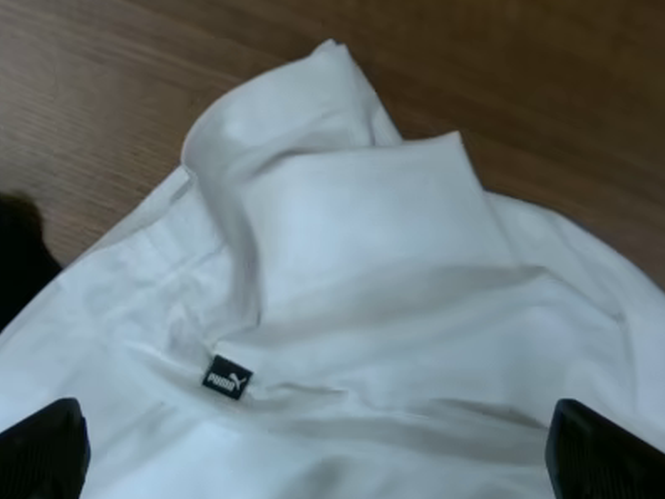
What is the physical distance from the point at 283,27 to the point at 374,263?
0.113 meters

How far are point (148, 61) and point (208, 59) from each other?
0.025m

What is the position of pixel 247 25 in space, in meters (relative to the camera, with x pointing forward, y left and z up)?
(0.234, 0.038, 0.098)

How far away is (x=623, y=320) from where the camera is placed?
285mm

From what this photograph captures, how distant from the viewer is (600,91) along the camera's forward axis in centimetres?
27.2

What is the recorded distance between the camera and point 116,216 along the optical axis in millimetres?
229

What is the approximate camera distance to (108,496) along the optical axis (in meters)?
0.230

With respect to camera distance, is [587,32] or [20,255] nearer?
[20,255]

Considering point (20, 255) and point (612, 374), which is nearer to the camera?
point (20, 255)

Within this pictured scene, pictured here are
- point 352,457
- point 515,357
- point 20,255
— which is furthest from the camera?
point 515,357

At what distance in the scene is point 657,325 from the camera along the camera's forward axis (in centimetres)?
28.9

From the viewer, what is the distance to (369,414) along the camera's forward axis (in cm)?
25.5

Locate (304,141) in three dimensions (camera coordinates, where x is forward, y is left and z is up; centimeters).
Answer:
(23.8, 1.3, 4.8)

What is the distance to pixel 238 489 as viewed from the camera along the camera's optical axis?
0.794 feet

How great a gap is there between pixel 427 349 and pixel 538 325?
2.37 inches

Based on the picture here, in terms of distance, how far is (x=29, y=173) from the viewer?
220 millimetres

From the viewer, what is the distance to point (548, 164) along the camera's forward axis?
269 mm

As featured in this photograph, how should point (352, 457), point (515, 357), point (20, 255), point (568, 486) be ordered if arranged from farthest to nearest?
point (515, 357) > point (352, 457) > point (20, 255) > point (568, 486)

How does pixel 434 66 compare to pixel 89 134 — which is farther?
pixel 434 66

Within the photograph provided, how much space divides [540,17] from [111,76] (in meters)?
0.202

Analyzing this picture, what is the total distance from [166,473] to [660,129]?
0.293 m

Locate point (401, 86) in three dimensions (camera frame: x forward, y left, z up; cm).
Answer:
(25.1, -3.2, 7.6)

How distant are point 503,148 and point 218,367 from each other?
0.550ft
